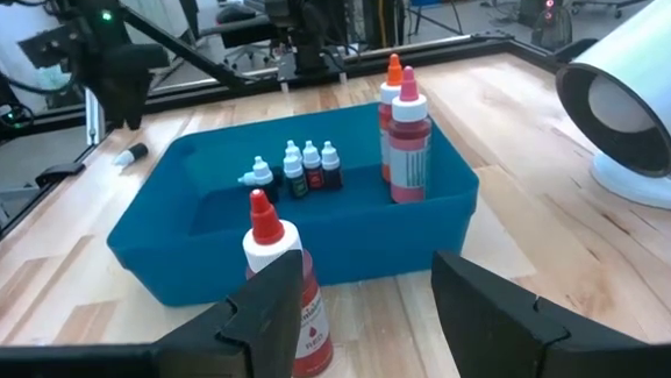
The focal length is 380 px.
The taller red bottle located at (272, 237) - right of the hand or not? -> No
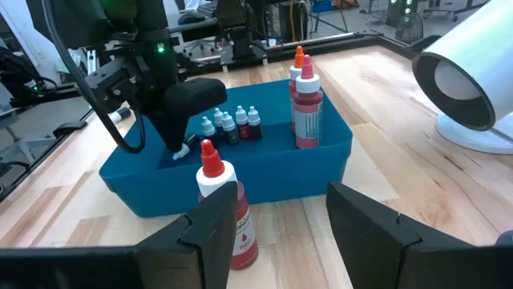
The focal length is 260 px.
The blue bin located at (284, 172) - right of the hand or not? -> Yes
